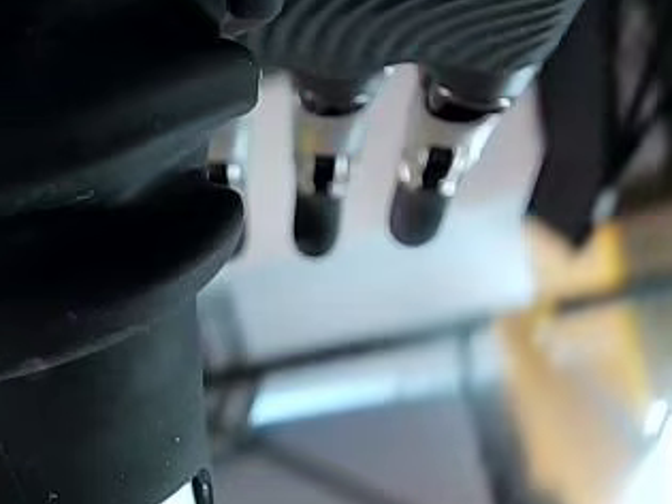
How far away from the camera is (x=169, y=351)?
69mm

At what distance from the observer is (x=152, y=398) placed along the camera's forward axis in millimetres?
69

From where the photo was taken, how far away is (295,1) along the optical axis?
0.11 meters

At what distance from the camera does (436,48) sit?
0.422ft

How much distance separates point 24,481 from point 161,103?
0.04 meters

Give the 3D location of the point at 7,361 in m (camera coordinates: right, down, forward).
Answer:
(-0.029, 0.009, 0.053)

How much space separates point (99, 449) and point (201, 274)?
0.92 inches

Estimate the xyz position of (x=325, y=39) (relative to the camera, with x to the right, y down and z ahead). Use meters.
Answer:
(-0.002, -0.036, 0.117)

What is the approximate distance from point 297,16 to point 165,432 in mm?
71

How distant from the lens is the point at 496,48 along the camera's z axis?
13.2cm

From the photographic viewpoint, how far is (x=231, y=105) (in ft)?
0.22

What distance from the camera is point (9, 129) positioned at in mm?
49

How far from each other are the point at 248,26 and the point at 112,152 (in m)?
0.03

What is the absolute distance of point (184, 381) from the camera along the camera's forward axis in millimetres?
73

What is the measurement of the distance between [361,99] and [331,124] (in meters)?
0.01

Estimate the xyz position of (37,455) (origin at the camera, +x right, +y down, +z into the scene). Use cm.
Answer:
(-3.2, 2.2, 6.3)

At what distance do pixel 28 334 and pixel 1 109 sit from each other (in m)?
0.02

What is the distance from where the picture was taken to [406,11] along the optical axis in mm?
114
